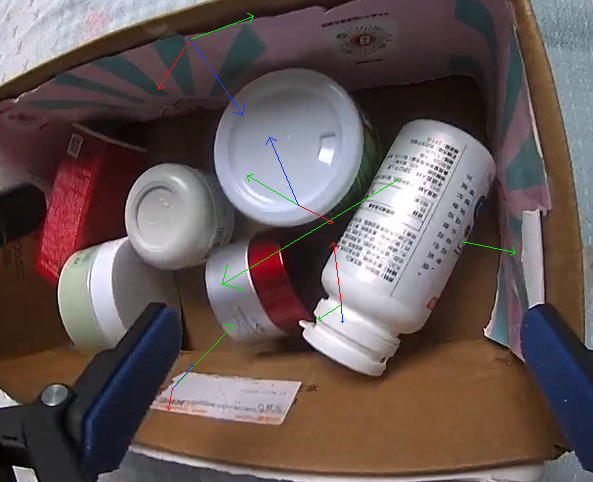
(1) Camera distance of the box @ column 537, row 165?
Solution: Approx. 103 mm.
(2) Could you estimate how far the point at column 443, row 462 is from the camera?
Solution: Approx. 106 mm.
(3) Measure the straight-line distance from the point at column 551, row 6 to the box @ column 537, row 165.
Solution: Approx. 142 mm.
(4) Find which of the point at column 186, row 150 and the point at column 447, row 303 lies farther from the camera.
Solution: The point at column 186, row 150.
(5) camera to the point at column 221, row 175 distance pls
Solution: Approx. 174 mm.
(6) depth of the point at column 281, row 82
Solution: Approx. 161 mm.
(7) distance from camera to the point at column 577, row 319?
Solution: Approx. 92 mm.
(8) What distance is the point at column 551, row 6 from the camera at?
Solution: Approx. 163 mm.
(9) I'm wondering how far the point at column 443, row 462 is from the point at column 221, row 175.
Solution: Approx. 143 mm.
